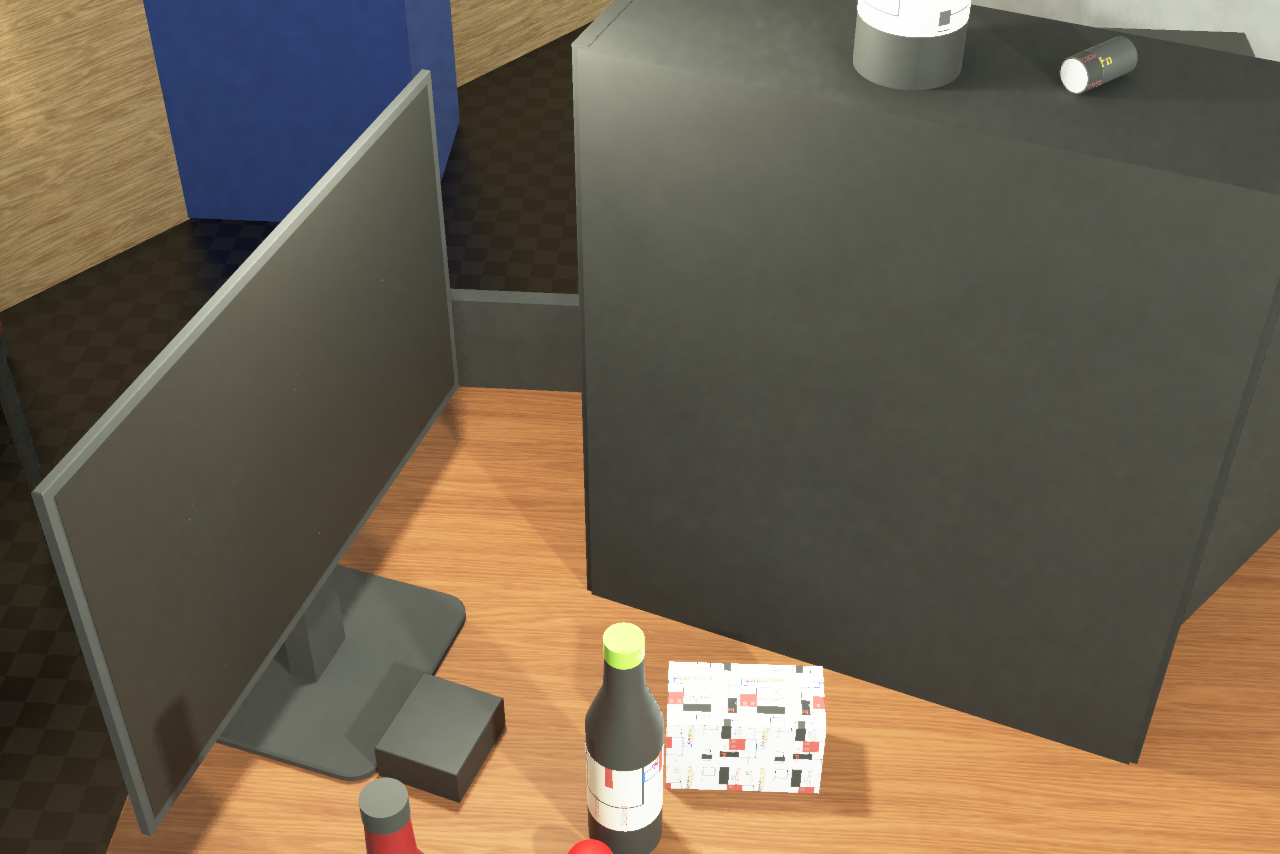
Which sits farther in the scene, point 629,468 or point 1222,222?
point 629,468

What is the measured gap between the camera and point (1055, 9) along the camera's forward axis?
3.808 m

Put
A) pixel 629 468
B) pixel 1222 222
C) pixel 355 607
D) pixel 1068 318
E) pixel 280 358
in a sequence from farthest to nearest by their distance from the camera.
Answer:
pixel 355 607 > pixel 629 468 > pixel 280 358 > pixel 1068 318 > pixel 1222 222

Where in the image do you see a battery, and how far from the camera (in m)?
[1098,65], 1.121 m

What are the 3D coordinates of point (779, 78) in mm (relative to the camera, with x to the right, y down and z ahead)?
(97, -242, 1150)

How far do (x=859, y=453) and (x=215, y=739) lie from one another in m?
0.546

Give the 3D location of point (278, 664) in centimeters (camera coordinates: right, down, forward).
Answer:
(-32.1, 21.1, 147.1)

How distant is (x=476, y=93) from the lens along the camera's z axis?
3.966 m

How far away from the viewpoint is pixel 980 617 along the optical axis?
1.365 meters

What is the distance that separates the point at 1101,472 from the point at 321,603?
65.9cm

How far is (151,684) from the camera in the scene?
115.8 cm

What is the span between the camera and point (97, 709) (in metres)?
2.532

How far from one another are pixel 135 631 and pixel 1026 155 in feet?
2.217

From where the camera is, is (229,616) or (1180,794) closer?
(229,616)

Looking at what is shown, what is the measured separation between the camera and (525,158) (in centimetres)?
374.3

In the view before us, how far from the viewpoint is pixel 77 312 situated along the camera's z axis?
330.0 centimetres

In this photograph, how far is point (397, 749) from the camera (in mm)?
1365

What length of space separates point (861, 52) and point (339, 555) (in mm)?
615
